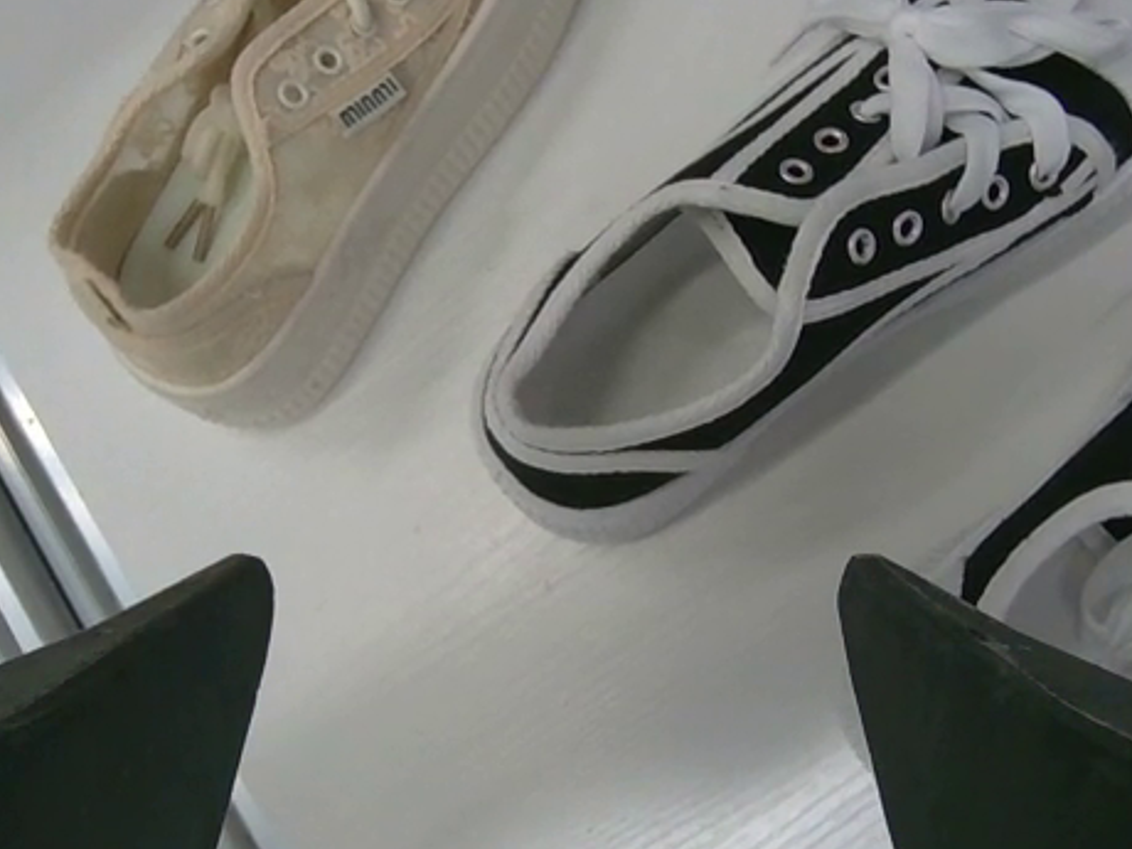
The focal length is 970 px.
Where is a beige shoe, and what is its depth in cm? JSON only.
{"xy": [257, 203], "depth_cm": 27.3}
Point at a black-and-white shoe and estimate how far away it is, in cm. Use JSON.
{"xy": [946, 126], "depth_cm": 25.2}
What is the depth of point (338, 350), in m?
0.329
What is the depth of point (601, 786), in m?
0.315
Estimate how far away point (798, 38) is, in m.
0.288
